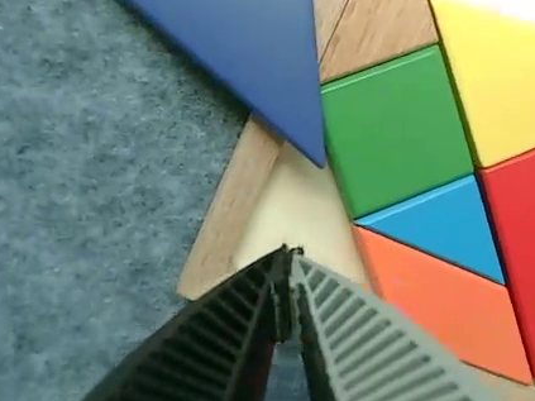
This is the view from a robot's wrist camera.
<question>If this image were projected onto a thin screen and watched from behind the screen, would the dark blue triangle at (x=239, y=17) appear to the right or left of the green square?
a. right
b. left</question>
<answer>a. right</answer>
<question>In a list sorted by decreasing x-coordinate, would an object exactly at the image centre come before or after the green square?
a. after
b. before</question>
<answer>a. after</answer>
